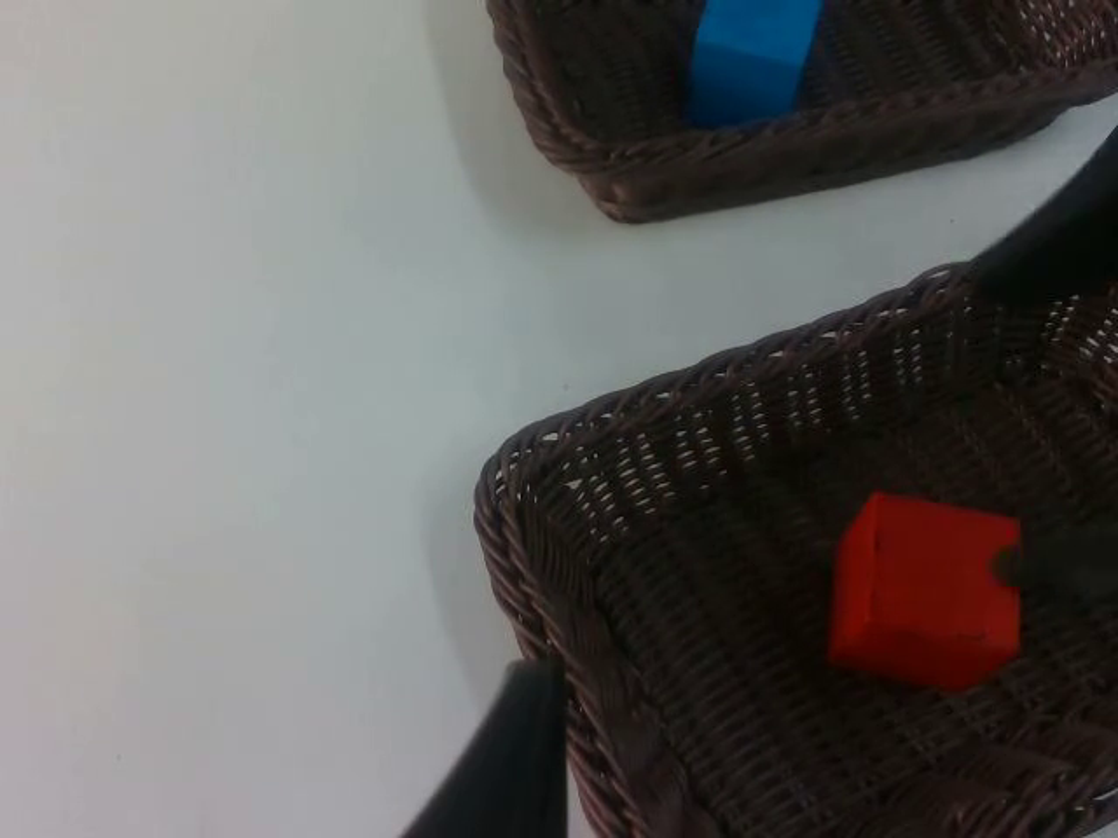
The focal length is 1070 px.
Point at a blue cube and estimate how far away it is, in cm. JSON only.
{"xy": [753, 56], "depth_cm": 47.1}
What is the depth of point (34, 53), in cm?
56.8
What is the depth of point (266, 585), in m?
0.422
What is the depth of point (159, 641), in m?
0.412
